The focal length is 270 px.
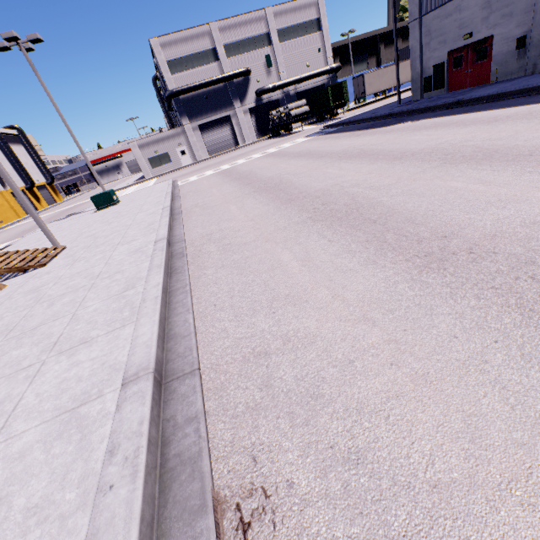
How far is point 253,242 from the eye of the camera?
19.2ft

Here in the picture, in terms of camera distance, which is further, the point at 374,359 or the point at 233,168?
the point at 233,168

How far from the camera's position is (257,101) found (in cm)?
4056

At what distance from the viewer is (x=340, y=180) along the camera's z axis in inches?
319

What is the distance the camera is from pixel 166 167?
4016cm

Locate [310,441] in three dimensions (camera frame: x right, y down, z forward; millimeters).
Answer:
(306, 1283, 2018)

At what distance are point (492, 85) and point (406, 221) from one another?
1726 centimetres

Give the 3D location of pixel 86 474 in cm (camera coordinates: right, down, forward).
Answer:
(-138, 153, 202)

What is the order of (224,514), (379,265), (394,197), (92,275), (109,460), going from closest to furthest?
1. (224,514)
2. (109,460)
3. (379,265)
4. (394,197)
5. (92,275)

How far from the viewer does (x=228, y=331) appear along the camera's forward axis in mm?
3451

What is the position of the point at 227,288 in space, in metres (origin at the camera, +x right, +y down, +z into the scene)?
(-0.70, 0.31, 4.41)

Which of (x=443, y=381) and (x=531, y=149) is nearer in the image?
(x=443, y=381)

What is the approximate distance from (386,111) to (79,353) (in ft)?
77.1

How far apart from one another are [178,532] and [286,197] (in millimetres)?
7773

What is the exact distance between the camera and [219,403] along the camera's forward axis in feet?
8.34

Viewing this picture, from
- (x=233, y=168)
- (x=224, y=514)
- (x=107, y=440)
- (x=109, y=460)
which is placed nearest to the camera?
(x=224, y=514)

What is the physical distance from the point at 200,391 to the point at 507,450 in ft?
7.77

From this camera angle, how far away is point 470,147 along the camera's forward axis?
7.22 metres

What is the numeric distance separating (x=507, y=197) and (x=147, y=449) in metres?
5.81

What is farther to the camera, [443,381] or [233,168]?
[233,168]

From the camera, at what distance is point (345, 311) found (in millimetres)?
3125

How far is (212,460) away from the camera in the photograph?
211cm

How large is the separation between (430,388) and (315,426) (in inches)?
37.2
